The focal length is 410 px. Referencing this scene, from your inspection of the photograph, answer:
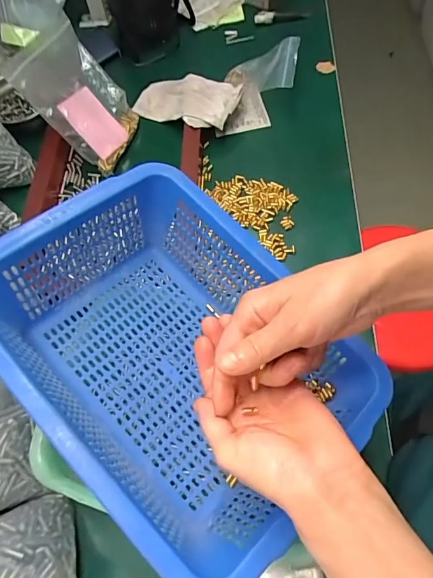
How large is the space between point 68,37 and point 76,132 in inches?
5.63

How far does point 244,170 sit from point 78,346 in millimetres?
401

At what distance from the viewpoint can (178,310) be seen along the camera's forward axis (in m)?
0.442

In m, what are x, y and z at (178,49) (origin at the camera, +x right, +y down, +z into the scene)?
(-0.070, -0.442, 0.771)

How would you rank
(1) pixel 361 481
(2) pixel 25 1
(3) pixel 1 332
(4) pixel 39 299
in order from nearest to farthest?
(1) pixel 361 481
(3) pixel 1 332
(4) pixel 39 299
(2) pixel 25 1

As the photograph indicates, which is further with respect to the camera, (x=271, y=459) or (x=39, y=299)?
(x=39, y=299)

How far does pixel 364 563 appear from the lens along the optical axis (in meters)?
0.205

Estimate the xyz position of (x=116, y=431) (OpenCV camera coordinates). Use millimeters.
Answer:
(-90, 129, 369)

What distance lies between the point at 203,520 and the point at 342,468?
17.5 cm

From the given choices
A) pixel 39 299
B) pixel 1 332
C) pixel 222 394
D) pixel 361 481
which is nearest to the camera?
pixel 361 481

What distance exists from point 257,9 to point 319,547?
2.959ft

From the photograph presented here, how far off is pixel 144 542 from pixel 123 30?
0.781m

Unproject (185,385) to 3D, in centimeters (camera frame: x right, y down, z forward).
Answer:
(-3.1, 9.7, 40.9)

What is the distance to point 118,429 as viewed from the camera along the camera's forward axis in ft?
1.215

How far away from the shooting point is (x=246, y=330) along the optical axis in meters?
0.261

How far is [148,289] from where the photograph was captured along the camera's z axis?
444mm

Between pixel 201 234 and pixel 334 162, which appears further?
pixel 334 162

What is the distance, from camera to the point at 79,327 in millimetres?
409

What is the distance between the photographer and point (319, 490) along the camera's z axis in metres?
0.220

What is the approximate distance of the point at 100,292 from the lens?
0.428 metres

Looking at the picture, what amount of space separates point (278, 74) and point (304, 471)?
600 mm

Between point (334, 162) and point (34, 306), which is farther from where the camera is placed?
point (334, 162)

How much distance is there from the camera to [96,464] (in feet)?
0.889
